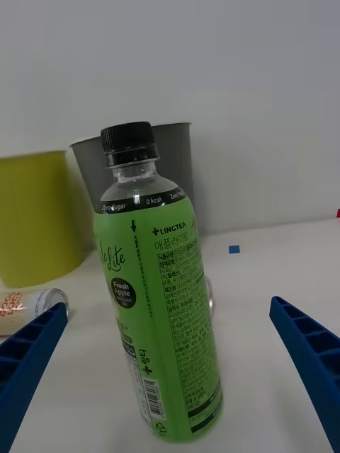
the green bottle real width - 5.9 centimetres
distance camera to the green bottle - 15.3 centimetres
